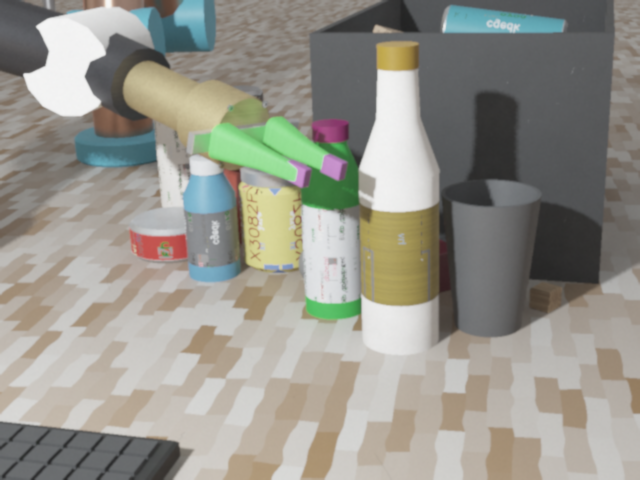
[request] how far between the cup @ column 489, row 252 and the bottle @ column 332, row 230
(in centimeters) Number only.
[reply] 12.9
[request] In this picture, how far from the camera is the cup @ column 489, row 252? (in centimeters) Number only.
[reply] 72.3
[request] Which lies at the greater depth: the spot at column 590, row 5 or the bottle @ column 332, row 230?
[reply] spot at column 590, row 5
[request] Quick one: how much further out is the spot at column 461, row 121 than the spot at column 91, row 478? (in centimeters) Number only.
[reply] 28.1
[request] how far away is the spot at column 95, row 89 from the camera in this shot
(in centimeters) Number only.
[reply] 75.5
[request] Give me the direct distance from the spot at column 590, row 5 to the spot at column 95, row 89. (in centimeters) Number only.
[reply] 64.0
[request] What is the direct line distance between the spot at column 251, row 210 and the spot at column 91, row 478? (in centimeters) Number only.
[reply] 37.8
